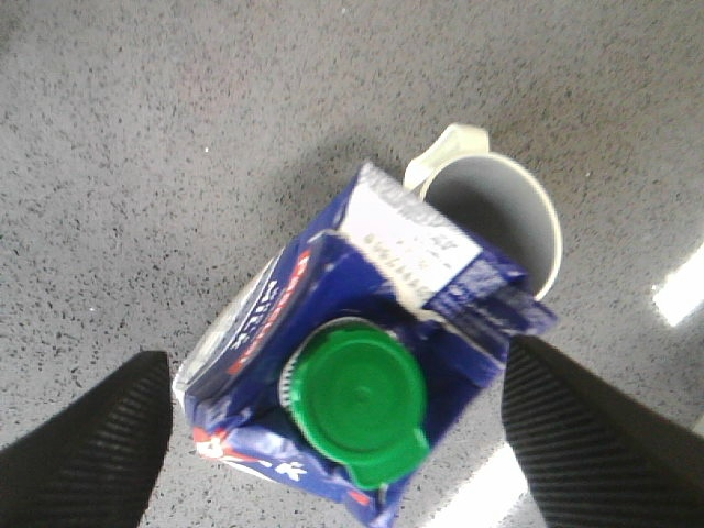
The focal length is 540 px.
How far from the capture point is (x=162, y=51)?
333mm

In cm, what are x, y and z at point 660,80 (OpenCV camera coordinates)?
(26.1, -13.6, 46.3)

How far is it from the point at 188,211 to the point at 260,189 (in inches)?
1.75

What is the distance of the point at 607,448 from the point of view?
0.077 meters

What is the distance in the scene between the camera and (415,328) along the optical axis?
0.447 feet

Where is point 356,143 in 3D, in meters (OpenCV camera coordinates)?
(0.004, -0.066, 0.361)

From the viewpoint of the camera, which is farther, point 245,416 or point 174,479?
point 174,479

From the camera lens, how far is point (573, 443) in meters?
0.088

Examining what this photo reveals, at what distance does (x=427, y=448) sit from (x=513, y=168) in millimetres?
185

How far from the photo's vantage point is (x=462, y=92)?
0.397m

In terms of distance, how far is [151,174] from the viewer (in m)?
0.314

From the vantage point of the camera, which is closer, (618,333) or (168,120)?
(168,120)

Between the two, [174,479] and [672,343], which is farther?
[672,343]

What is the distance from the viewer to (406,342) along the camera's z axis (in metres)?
0.136

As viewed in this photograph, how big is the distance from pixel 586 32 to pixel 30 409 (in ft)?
1.540

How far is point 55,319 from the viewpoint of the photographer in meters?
0.283

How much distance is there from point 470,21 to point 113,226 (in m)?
0.294

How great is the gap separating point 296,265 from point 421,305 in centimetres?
3.3

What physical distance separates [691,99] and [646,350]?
0.229m

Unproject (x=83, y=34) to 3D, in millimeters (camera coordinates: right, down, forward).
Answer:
(-157, -121, 320)

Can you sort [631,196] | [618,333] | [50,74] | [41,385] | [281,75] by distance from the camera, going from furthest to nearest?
[631,196] > [618,333] > [281,75] > [50,74] > [41,385]

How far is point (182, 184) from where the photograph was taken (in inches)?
12.55

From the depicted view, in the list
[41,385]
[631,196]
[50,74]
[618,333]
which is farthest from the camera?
[631,196]
